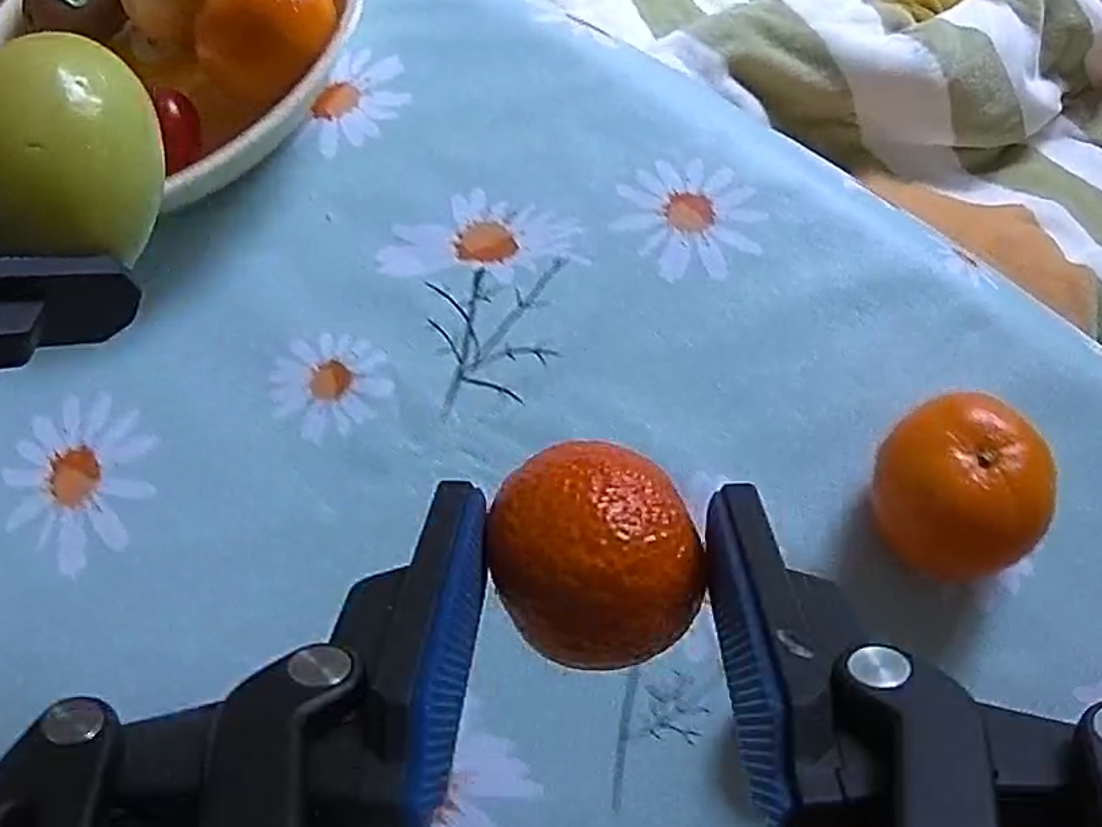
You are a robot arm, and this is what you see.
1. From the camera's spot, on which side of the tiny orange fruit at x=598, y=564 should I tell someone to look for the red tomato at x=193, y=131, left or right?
left
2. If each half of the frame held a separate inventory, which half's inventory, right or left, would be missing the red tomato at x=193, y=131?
right
